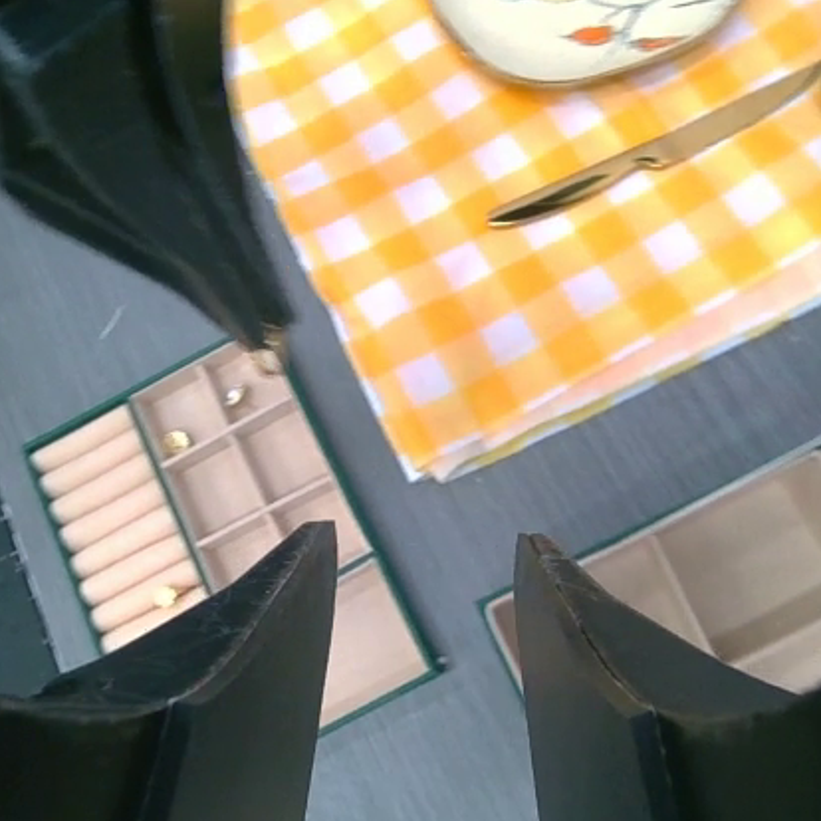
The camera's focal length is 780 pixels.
Question: In an upside-down mirrored copy of this picture, flipped only top to bottom, which half holds the part of the large divided box at pixel (175, 484): right or left?
1) right
2) left
Answer: 2)

Question: Looking at this photo's reflection in a mirror, which side of the picture is the large divided box at pixel (175, 484) on, left or right?
1) right
2) left
Answer: 1)

